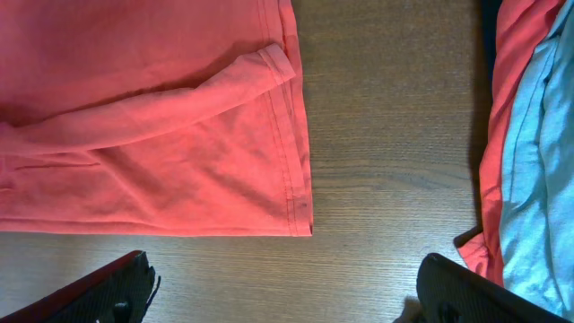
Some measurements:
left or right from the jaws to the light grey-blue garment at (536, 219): Right.
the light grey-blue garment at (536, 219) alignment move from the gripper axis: Right 18.9 centimetres / down 5.9 centimetres.
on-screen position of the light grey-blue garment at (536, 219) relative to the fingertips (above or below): Above.
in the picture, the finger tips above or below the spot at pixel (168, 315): Above.
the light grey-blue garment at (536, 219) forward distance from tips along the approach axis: 10.9 centimetres.
